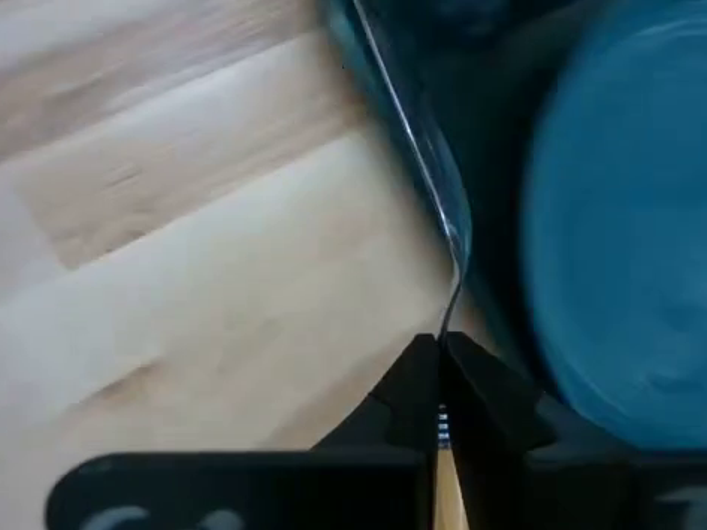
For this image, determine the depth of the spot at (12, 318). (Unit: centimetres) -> That's 18.7 cm.
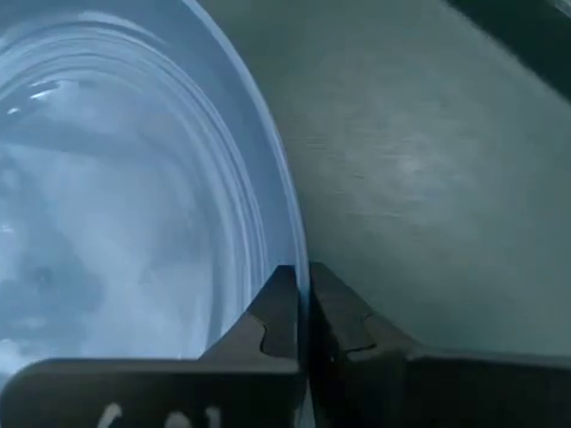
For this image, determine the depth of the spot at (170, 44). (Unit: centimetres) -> That's 15.1 cm.
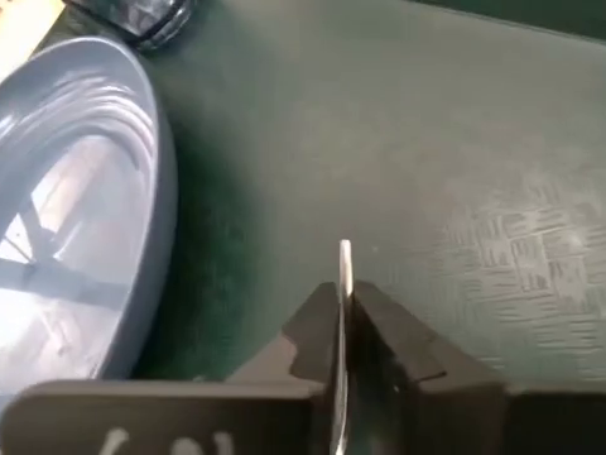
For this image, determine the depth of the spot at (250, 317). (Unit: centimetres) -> That's 15.3 cm.
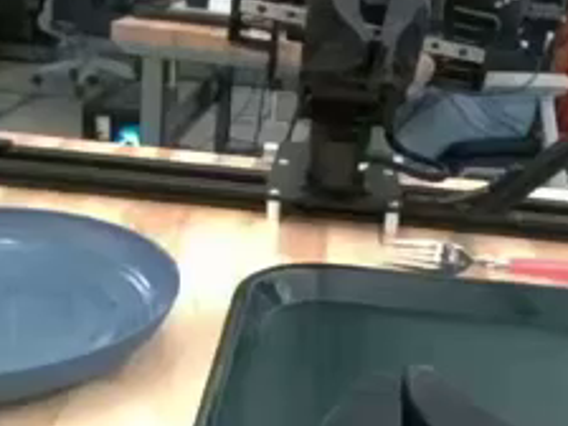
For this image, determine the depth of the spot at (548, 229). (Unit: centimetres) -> That's 75.6 cm.
